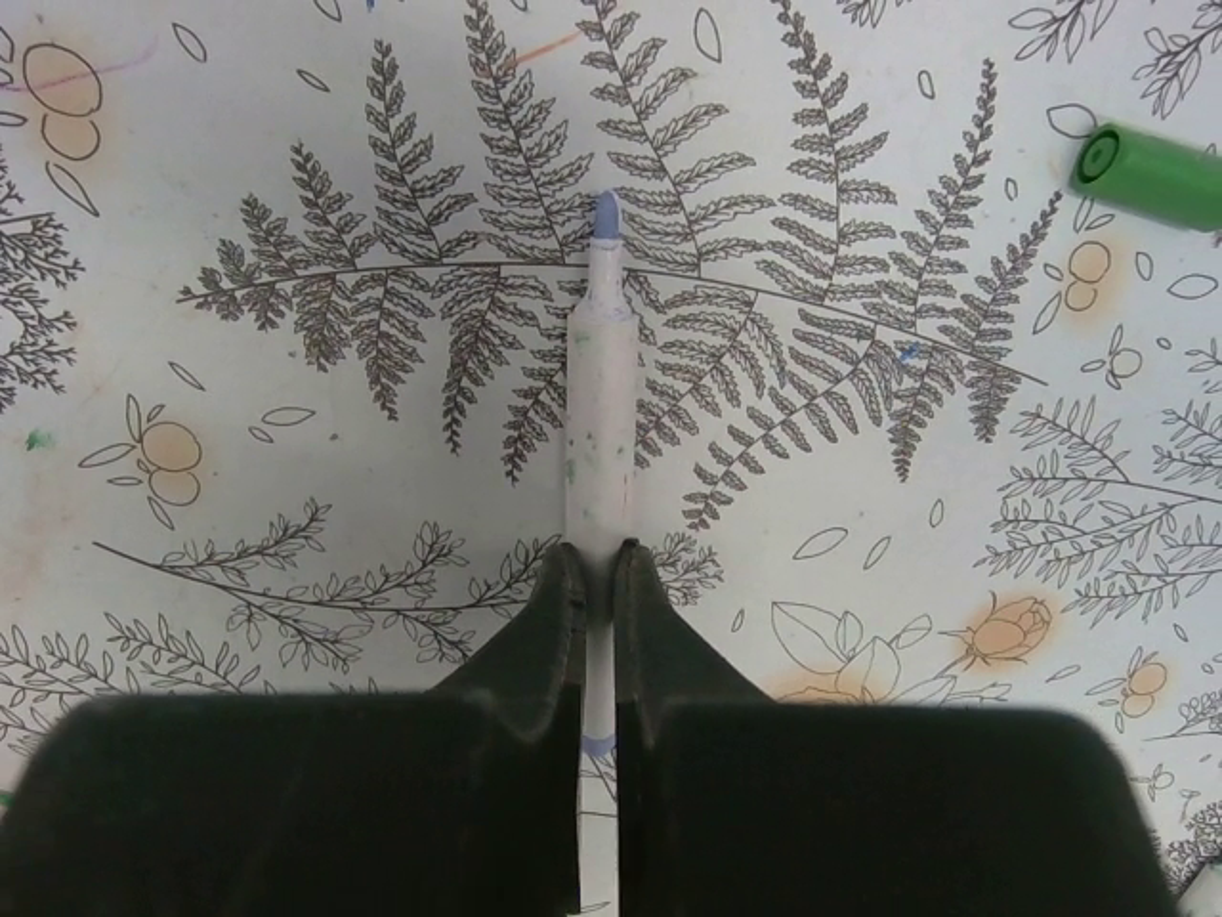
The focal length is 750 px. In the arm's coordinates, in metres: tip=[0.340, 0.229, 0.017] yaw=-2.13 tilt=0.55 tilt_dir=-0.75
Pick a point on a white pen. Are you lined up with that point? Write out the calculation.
White pen: pixel (598, 449)
Going straight down, the gripper lands at: (602, 552)
Gap right in the picture ~ -0.001 m
Gap up in the picture ~ 0.024 m
Picture right, in the arm's axes = (cos(yaw), sin(yaw)) = (cos(-2.13), sin(-2.13)) = (-0.531, -0.848)
Picture up, in the arm's axes = (-sin(yaw), cos(yaw)) = (0.848, -0.531)
Move = gap right * picture right + gap up * picture up = -0.001 * (-0.531, -0.848) + 0.024 * (0.848, -0.531) = (0.021, -0.012) m
Target = tip + move = (0.340, 0.229) + (0.021, -0.012) = (0.361, 0.217) m
Distance to move = sqrt(0.021**2 + (-0.012)**2) = 0.024 m
Lined up (within 0.02 m)? 0.024 >= 0.02, so no
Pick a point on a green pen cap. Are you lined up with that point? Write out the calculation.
Green pen cap: pixel (1161, 178)
Going straight down, the gripper lands at: (602, 552)
Gap right in the picture ~ 0.099 m
Gap up in the picture ~ 0.073 m
Picture right, in the arm's axes = (cos(yaw), sin(yaw)) = (cos(-2.13), sin(-2.13)) = (-0.531, -0.848)
Picture up, in the arm's axes = (-sin(yaw), cos(yaw)) = (0.848, -0.531)
Move = gap right * picture right + gap up * picture up = 0.099 * (-0.531, -0.848) + 0.073 * (0.848, -0.531) = (0.009, -0.123) m
Target = tip + move = (0.340, 0.229) + (0.009, -0.123) = (0.349, 0.106) m
Distance to move = sqrt(0.009**2 + (-0.123)**2) = 0.123 m
Lined up (within 0.02 m)? 0.123 >= 0.02, so no
